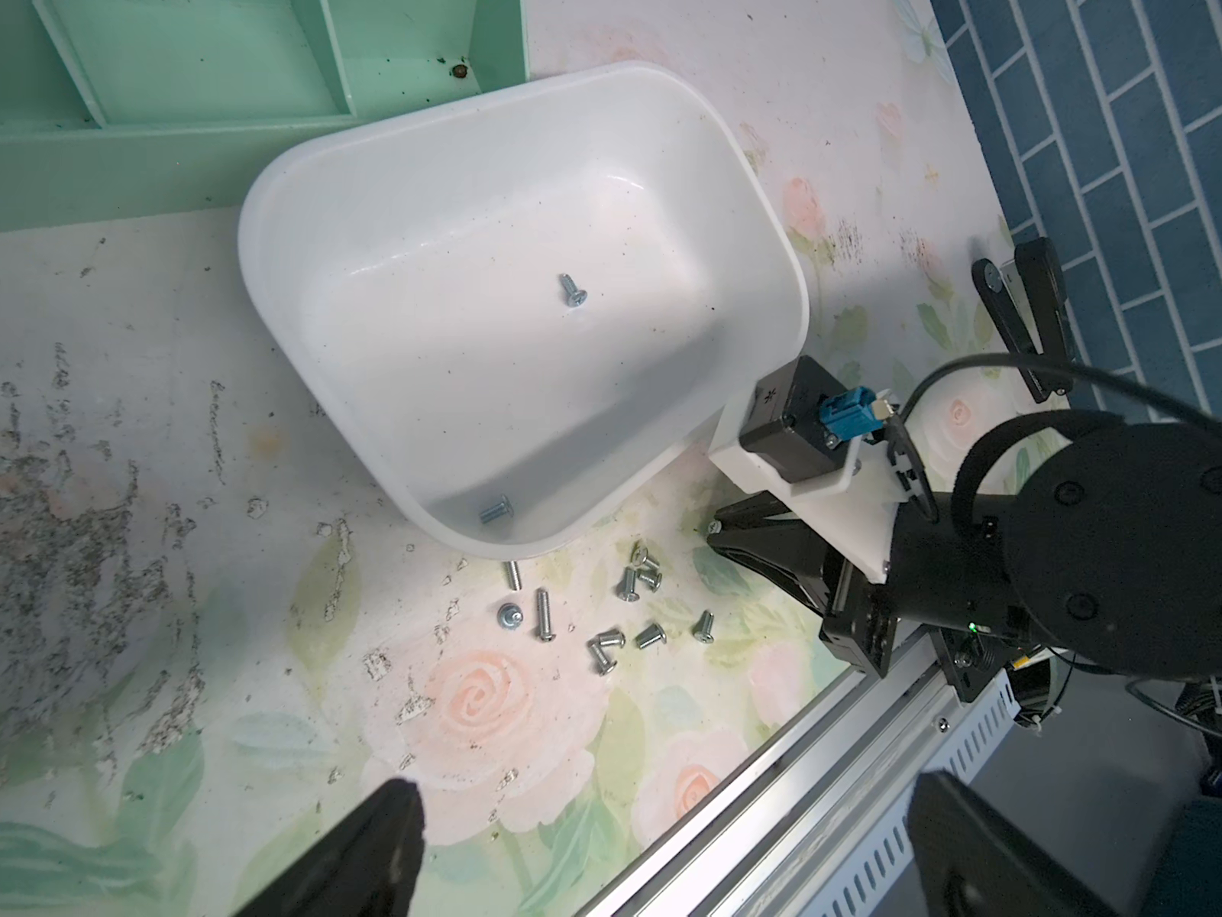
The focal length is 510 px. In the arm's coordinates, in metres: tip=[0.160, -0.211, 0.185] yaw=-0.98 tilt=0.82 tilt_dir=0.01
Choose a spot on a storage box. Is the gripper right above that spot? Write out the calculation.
Storage box: at (777, 261)
Where the gripper would land: (482, 663)
Error right in the image: about 0.133 m
Error up in the image: about 0.201 m
Image right, in the arm's axes = (cos(yaw), sin(yaw)) = (cos(-0.98), sin(-0.98)) = (0.557, -0.830)
Image up, in the arm's axes = (-sin(yaw), cos(yaw)) = (0.830, 0.557)
Move = error right * image right + error up * image up = 0.133 * (0.557, -0.830) + 0.201 * (0.830, 0.557) = (0.241, 0.002) m
Target = tip + move = (0.160, -0.211) + (0.241, 0.002) = (0.401, -0.209) m
Distance to move = sqrt(0.241^2 + 0.002^2) = 0.241 m
Lined up (within 0.02 m)? 0.241 >= 0.02, so no
